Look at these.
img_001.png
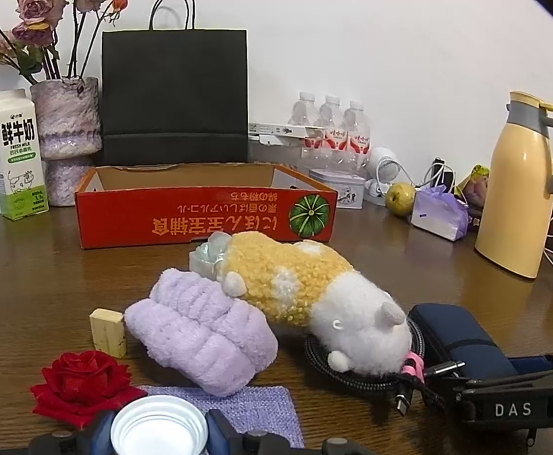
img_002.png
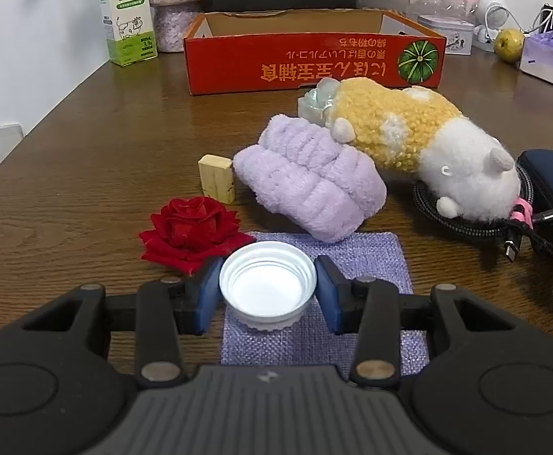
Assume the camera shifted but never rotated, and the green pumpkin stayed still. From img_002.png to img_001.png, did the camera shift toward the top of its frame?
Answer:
yes
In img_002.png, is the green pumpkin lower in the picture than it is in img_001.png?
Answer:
no
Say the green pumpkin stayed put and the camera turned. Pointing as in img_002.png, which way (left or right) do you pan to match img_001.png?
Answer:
right
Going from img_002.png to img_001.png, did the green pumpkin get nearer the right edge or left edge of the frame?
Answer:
left edge
